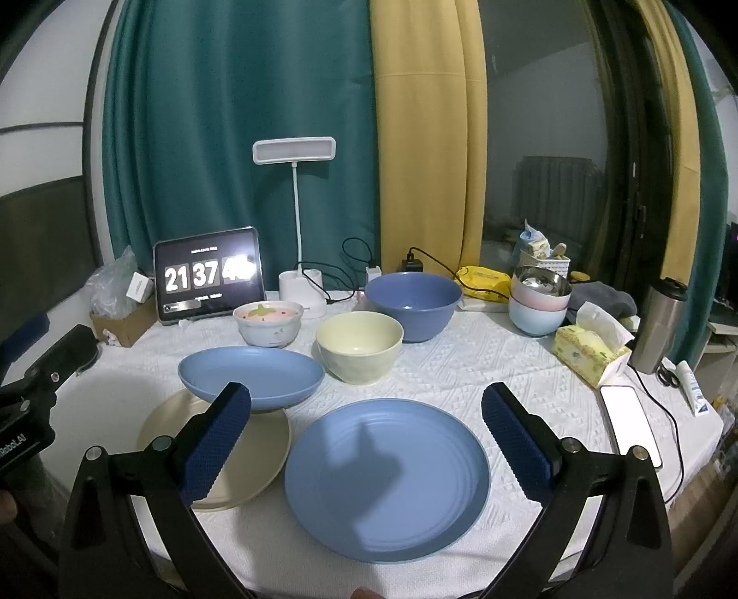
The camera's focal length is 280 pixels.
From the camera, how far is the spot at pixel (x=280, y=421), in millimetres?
288
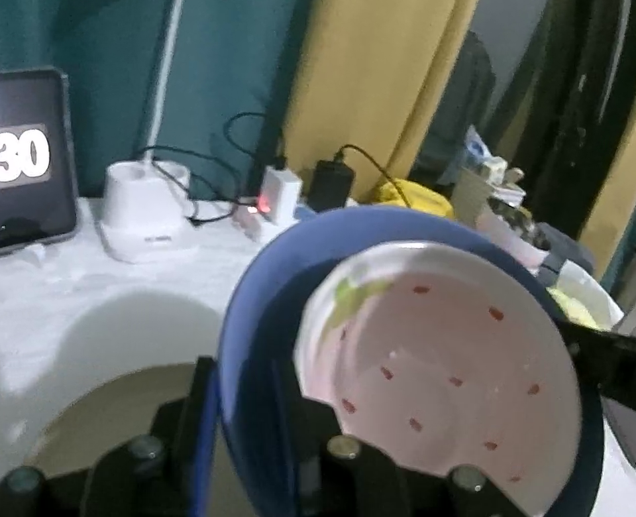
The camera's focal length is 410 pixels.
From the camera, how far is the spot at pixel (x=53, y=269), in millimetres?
318
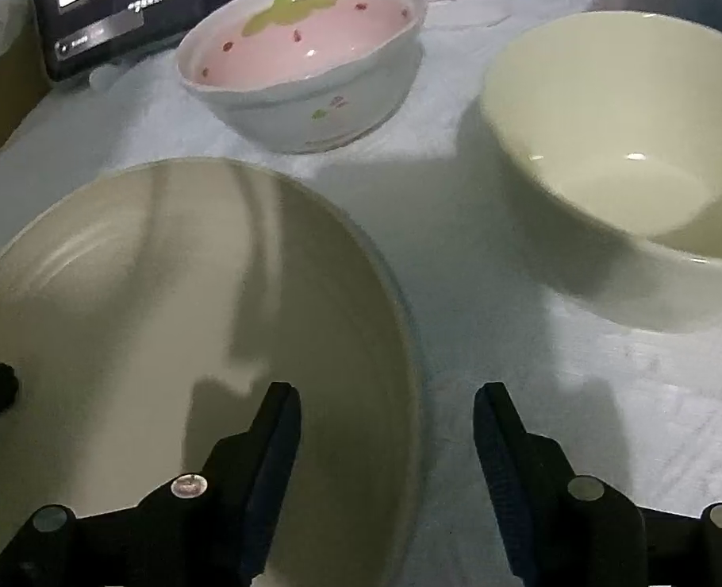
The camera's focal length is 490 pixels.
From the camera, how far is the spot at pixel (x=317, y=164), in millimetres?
219
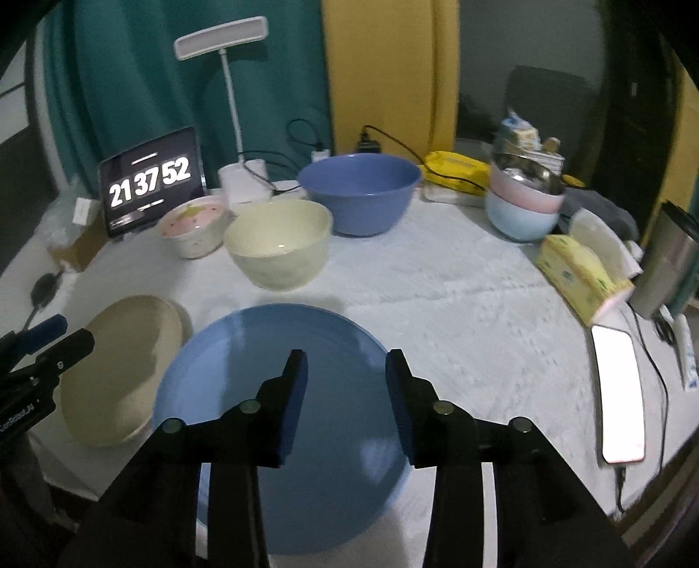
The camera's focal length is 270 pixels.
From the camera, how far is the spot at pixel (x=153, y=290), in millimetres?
304
